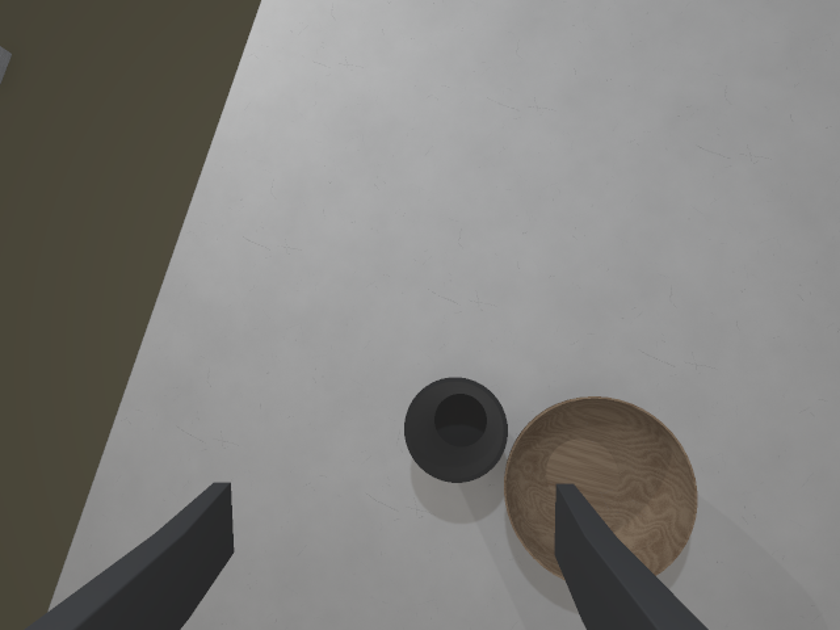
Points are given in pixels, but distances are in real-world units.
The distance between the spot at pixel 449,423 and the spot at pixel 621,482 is 141 mm.
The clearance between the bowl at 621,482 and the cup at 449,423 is 8 mm.
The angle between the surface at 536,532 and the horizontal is 62°.
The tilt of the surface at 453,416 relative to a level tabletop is 0°.
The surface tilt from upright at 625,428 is 37°.
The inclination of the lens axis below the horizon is 80°.
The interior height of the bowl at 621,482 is 60 mm.
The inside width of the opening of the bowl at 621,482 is 124 mm.
